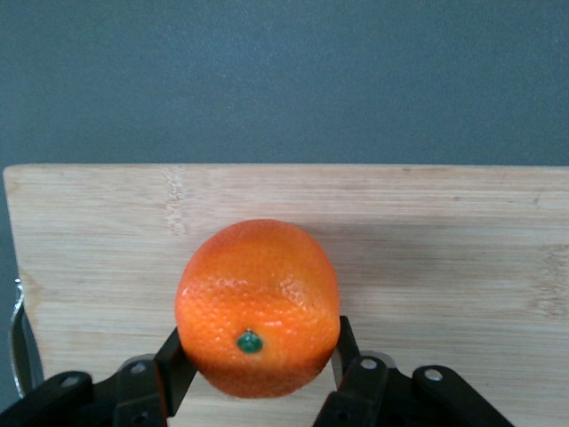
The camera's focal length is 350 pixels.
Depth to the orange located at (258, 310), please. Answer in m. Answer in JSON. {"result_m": 0.118}
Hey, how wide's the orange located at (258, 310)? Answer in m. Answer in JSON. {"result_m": 0.062}
